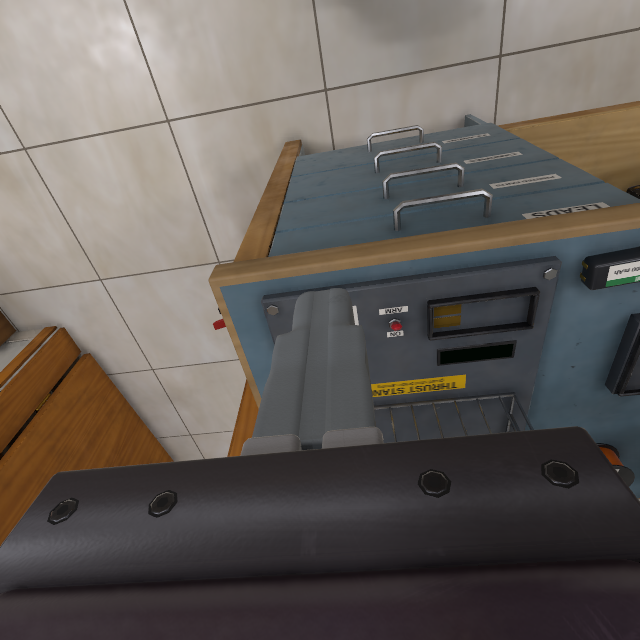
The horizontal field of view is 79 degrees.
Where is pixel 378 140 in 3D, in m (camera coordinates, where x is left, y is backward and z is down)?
(-0.179, -1.174, -0.548)

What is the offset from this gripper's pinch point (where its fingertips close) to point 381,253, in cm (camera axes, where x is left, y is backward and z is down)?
(-6.7, -28.3, -7.6)

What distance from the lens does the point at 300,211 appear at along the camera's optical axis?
2.159ft

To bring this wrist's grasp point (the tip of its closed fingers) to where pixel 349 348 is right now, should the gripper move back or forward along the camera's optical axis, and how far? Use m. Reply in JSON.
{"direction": "back", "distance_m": 0.045}

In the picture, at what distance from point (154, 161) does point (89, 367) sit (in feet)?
3.199

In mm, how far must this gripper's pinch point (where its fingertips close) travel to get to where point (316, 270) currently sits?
300

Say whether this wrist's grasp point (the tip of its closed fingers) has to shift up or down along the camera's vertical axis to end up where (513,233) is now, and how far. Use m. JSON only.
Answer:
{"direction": "up", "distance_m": 0.095}

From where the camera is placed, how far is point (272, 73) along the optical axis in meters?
1.078

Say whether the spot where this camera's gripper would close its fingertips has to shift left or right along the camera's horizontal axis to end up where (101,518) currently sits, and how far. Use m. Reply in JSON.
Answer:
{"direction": "left", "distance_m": 0.038}

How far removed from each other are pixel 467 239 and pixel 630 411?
406 millimetres

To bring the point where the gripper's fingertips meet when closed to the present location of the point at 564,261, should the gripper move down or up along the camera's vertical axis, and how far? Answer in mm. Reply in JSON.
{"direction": "up", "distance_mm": 66}

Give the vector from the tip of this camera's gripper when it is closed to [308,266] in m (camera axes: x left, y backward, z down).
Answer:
(0.016, -0.292, -0.062)

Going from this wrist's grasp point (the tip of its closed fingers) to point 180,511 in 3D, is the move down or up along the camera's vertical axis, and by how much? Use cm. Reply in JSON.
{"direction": "down", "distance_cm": 3.0}

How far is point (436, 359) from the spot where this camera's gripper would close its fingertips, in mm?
384

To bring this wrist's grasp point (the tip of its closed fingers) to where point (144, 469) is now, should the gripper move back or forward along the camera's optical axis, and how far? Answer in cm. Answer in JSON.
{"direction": "back", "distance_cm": 8.4}

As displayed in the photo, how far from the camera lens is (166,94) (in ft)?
3.654

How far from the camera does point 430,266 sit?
1.447ft

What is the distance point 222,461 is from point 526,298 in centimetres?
45.9

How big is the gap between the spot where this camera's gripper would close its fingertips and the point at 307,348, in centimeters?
4.3

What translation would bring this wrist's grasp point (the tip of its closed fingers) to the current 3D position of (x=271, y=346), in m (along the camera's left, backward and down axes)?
(0.068, -0.363, 0.035)
